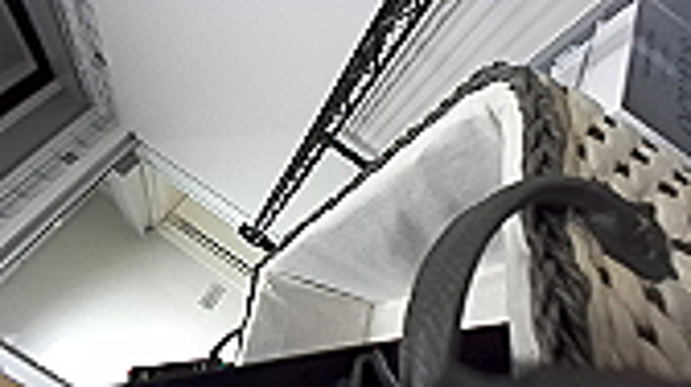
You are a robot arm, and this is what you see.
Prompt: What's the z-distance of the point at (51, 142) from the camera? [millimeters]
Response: Around 1401 mm.

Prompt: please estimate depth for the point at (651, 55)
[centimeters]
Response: Its depth is about 29.2 cm.

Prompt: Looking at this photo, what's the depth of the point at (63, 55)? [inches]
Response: 49.5 in.

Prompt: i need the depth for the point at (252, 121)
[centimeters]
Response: It's 108.7 cm away.

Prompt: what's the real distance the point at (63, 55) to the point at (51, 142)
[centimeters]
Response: I get 35.4 cm.

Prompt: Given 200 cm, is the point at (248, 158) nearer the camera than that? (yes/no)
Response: Yes.

